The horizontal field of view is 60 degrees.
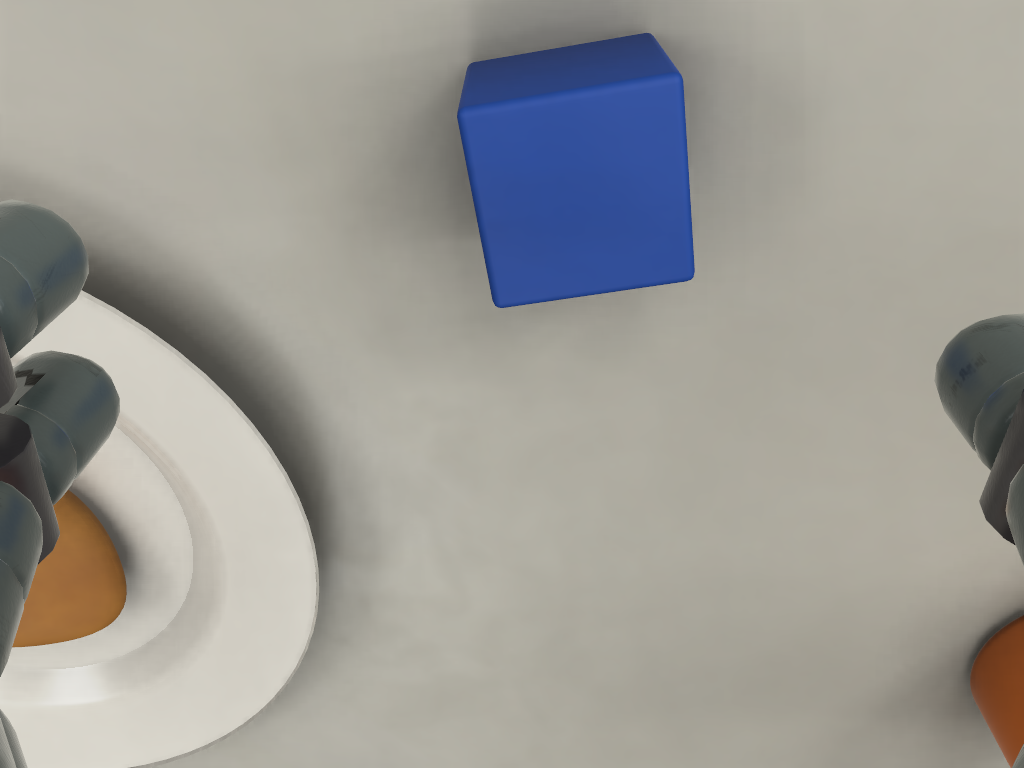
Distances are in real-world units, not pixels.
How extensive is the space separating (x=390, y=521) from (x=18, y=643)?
12.1 centimetres

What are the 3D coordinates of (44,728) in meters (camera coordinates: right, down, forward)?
(-0.172, 0.127, 0.325)

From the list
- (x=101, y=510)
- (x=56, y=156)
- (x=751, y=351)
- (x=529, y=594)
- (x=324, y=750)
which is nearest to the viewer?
(x=56, y=156)

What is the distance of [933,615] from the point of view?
12.40 inches

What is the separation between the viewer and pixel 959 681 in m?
0.333

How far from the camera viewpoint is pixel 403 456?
279mm

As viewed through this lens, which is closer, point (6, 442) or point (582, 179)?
point (6, 442)

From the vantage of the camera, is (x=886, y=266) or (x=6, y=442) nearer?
(x=6, y=442)

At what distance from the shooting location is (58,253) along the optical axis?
11.4cm

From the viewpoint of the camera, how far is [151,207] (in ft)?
0.777

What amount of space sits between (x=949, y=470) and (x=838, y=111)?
12.6 centimetres

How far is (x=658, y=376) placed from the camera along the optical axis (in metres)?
0.264

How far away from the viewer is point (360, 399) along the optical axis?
26.8cm

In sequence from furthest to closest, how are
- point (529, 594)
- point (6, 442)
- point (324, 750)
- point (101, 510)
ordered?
1. point (324, 750)
2. point (529, 594)
3. point (101, 510)
4. point (6, 442)

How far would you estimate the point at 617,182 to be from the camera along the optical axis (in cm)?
18.5

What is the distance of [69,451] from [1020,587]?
0.309 metres

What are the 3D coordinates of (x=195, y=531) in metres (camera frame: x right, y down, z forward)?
(-0.102, 0.048, 0.286)

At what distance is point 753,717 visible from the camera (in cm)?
34.4

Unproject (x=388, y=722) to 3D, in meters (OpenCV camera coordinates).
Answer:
(-0.048, 0.133, 0.347)

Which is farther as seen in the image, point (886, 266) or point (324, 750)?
point (324, 750)

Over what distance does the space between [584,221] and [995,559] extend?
0.209 meters

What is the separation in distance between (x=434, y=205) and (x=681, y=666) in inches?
7.79

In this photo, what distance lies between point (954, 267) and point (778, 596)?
0.422 feet
